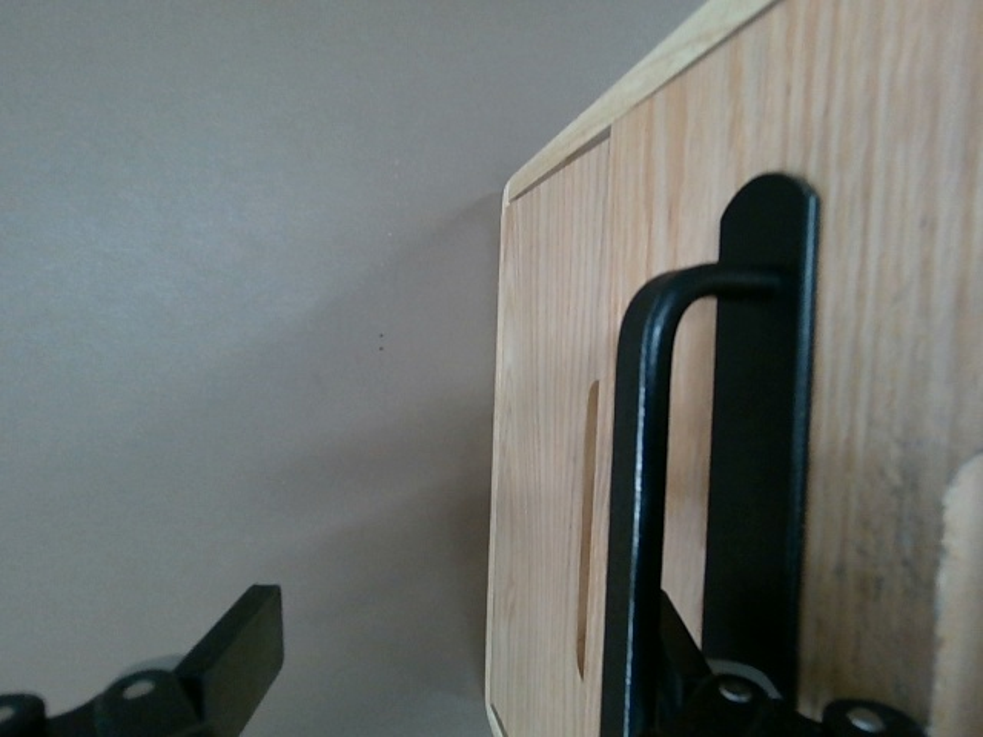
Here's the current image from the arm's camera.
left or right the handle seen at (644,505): right
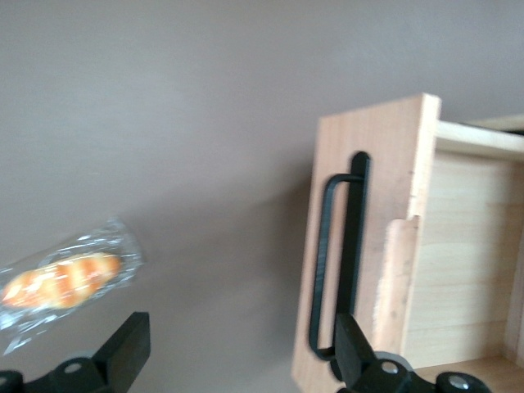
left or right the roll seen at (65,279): left
